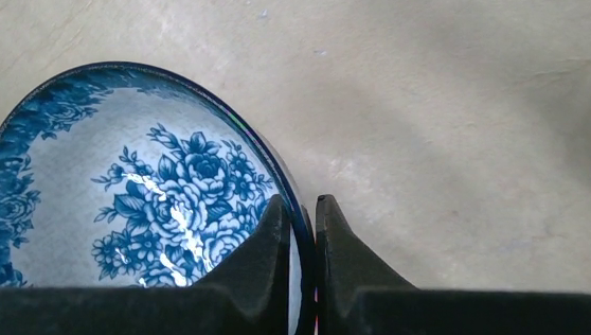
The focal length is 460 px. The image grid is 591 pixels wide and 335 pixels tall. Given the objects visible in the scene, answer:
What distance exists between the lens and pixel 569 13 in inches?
8.29

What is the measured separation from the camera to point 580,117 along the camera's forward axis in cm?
22.4

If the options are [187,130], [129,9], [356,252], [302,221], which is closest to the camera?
[356,252]

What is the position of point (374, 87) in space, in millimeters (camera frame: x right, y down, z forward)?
(43, -43, 247)

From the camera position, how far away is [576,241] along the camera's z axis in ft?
0.802

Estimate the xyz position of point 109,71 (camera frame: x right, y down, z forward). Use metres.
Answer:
(-0.055, -0.028, 0.136)

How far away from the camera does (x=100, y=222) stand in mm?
173

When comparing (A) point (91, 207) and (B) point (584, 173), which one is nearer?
(A) point (91, 207)

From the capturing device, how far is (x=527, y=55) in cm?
22.1

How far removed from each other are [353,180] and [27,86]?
224 mm

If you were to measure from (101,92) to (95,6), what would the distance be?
15.8 cm

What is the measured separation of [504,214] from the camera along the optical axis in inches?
9.85

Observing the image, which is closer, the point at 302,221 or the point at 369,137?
the point at 302,221

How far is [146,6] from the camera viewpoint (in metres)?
0.267

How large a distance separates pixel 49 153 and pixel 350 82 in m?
0.151

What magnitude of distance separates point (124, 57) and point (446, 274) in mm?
234

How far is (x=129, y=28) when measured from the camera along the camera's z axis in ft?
0.898

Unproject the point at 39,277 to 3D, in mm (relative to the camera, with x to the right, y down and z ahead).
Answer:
(-90, 38, 164)

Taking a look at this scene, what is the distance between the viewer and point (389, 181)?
0.262m

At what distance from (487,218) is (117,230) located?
191 mm

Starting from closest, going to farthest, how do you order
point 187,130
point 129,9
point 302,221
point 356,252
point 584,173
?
point 356,252, point 302,221, point 187,130, point 584,173, point 129,9

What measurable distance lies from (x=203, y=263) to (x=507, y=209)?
0.169 metres

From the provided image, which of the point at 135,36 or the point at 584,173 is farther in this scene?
the point at 135,36
